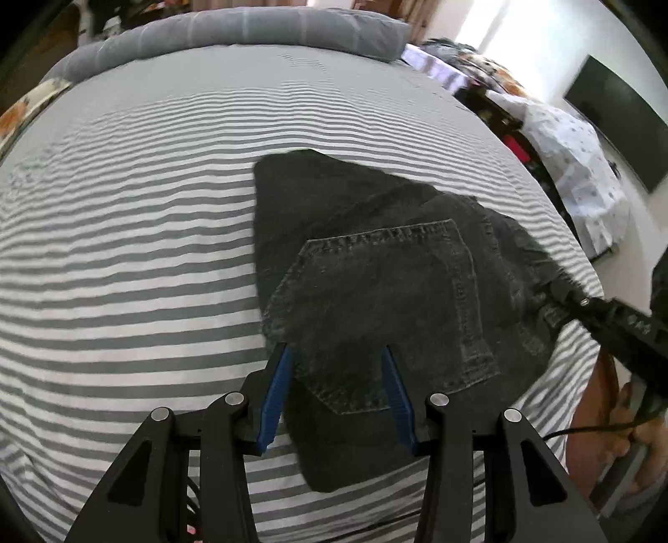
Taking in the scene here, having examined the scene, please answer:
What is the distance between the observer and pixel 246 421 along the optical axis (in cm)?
6.6

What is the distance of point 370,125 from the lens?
33.2 centimetres

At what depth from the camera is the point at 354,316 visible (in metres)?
0.140

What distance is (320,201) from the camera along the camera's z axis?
0.186 metres

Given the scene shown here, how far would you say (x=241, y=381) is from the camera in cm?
13.9

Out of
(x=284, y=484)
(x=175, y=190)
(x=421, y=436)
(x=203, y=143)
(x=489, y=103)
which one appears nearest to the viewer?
(x=421, y=436)

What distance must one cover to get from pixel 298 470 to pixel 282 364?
0.306 ft

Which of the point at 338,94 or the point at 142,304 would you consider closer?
the point at 142,304

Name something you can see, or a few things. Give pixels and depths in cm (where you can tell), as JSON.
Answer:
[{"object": "white cloth", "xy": [575, 166]}, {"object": "grey bolster pillow", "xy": [259, 29]}, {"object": "striped bed sheet", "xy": [125, 250], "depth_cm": 15.1}, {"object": "dark screen", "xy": [622, 121]}]

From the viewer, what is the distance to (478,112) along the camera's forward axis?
54.46 inches

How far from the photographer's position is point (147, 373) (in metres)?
0.120

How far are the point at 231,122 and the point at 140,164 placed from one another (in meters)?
0.126

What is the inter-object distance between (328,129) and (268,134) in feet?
0.275

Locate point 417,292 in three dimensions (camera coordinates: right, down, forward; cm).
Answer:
(5.0, 0.6, 15.1)

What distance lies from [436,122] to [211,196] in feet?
1.592

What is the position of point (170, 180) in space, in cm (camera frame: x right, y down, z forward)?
(-15.8, -9.8, 19.5)

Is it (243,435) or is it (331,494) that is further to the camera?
(331,494)

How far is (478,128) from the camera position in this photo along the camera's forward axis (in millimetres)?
557
